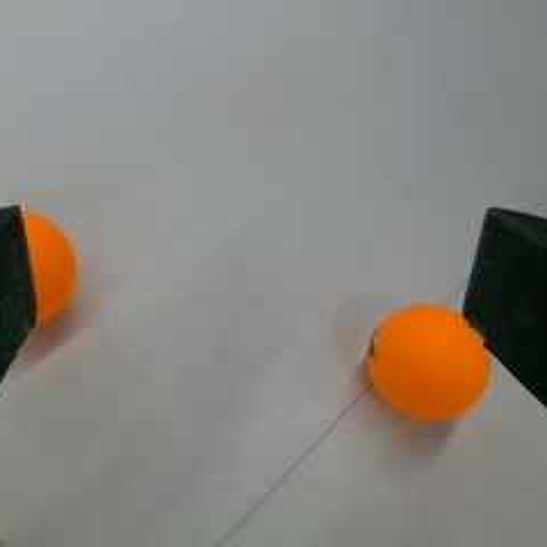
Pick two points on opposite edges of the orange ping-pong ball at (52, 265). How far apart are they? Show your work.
Real size: about 3.1 cm
Opposite edges: (46, 219), (59, 309)
Size in pixels = sqrt((59 - 46)^2 + (309 - 219)^2) = 91 px
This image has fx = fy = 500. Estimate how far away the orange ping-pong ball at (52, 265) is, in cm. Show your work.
Distance from the camera = focal length * real size / size in pixels = 500 * 3.1 / 91 = 17.0 cm
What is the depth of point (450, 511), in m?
0.166
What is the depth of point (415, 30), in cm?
33.9
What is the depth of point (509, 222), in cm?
8.4
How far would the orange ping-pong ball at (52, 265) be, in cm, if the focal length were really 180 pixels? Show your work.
Distance from the camera = focal length * real size / size in pixels = 180 * 3.1 / 91 = 6.1 cm
